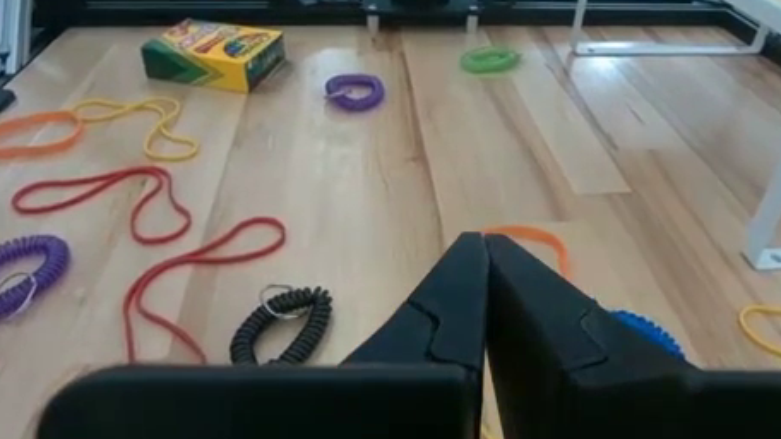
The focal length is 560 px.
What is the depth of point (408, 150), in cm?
40.5
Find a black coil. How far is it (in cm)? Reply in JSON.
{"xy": [304, 299], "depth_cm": 27.2}
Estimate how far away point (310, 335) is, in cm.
25.8
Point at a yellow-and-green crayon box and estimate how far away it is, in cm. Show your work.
Location: (221, 55)
Edge pixels: (143, 47), (279, 63)
Apparent size = sqrt((279 - 143)^2 + (63 - 47)^2) = 137 px
True size: about 11.1 cm
Depth = focal length * true size / apparent size = 560 * 11.1 / 137 = 45.4 cm
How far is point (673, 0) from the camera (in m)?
0.686
